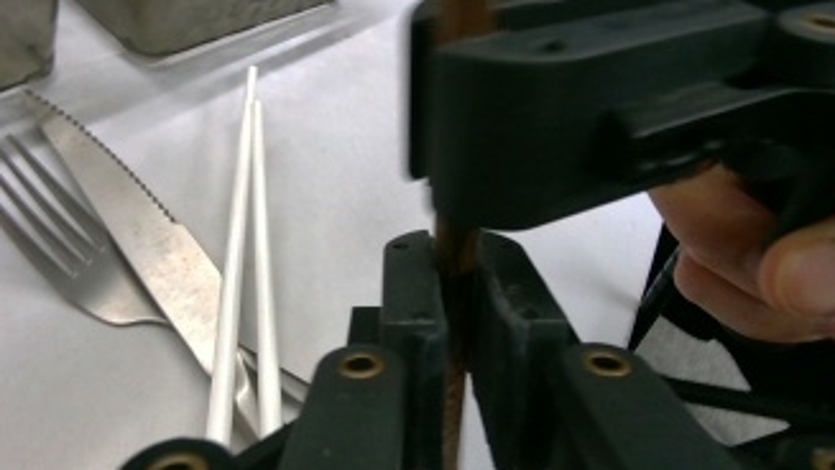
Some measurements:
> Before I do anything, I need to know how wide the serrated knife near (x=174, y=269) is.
17 millimetres.
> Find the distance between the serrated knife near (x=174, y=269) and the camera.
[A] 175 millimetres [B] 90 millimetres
A
